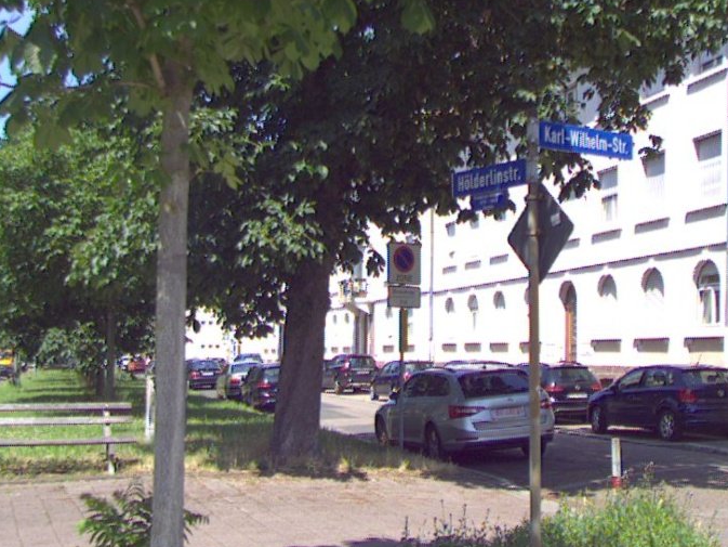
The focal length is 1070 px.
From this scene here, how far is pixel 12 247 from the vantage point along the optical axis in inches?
913

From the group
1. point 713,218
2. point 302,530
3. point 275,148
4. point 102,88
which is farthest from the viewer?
point 713,218

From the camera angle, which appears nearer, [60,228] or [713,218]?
[60,228]

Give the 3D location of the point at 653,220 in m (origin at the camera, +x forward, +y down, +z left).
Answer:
(28.86, -1.31, -7.60)

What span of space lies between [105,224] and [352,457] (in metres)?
4.21

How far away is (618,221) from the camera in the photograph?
30.5 m

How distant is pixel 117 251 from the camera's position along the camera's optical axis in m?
12.6

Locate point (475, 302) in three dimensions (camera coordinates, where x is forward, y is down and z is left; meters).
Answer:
(41.36, 1.12, -4.19)

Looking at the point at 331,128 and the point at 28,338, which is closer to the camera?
the point at 331,128

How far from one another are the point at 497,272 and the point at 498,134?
24917 millimetres

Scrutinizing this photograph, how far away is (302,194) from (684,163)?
56.1ft

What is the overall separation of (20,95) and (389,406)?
560 inches

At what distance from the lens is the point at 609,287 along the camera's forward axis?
1233 inches

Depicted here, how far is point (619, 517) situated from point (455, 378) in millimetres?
8980

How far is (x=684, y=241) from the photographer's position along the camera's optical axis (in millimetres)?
27359

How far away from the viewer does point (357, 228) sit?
13213 millimetres

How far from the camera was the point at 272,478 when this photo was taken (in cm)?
1222

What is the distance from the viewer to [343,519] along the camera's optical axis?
9.67 metres

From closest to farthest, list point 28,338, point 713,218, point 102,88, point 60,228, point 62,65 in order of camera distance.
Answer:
point 62,65 → point 102,88 → point 60,228 → point 713,218 → point 28,338

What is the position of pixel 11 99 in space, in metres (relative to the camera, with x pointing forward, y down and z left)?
(4.81, -0.75, 1.58)

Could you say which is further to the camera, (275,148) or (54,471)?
(275,148)

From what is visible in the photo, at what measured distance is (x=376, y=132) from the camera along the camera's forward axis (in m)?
12.2

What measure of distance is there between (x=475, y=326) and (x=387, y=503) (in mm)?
31061
